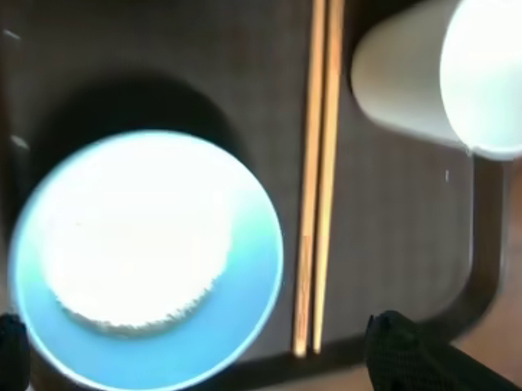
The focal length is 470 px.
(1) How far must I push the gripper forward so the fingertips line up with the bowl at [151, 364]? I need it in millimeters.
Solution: 95 millimeters
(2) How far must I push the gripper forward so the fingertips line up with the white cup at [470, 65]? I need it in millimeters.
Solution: 117 millimeters
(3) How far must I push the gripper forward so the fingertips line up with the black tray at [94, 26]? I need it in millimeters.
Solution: 167 millimeters
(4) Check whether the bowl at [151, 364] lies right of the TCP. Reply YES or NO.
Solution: NO
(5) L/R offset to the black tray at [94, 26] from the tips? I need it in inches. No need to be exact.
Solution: 2 inches left
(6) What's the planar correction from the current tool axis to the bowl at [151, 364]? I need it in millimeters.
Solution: 20 millimeters left / 114 millimeters down
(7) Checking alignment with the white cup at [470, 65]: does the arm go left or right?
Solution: Right
